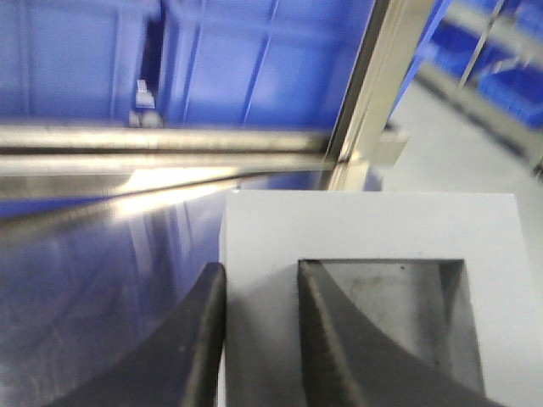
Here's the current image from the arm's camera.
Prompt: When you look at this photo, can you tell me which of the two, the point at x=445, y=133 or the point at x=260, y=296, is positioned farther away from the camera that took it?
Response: point at x=445, y=133

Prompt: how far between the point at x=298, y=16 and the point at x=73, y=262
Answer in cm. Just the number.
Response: 42.2

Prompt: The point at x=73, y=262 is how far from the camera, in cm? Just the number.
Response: 45.1

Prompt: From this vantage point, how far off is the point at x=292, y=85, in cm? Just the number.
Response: 64.0

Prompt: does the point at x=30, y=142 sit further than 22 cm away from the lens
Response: yep

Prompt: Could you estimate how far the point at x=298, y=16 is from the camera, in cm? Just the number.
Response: 57.7

